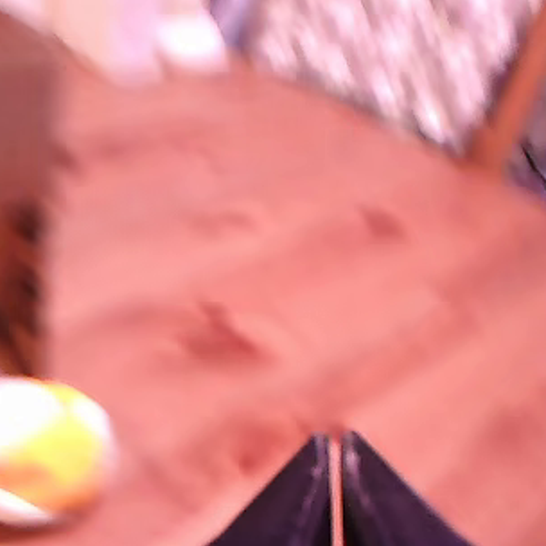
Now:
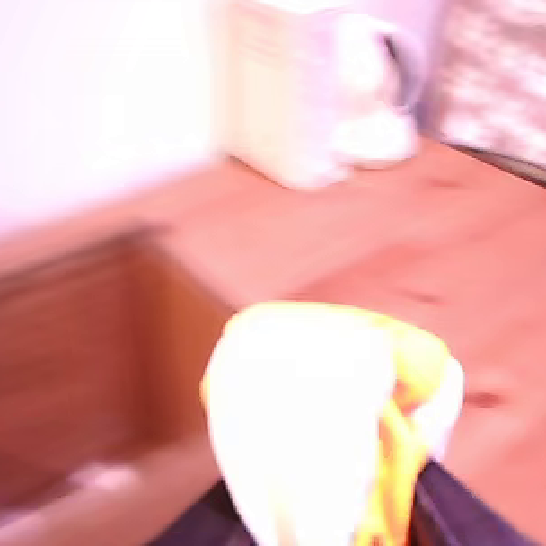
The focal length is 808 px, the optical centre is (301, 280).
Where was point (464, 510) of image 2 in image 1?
on the gripper
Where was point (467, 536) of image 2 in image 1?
on the gripper
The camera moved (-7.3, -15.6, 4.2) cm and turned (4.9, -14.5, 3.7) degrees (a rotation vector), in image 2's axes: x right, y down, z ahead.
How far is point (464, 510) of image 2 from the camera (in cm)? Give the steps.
In image 1: it moves with the camera, so can't triangulate
Depth by eye ≈ 9.8 cm
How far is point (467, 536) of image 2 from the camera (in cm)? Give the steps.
In image 1: it moves with the camera, so can't triangulate
Depth by eye ≈ 9.2 cm
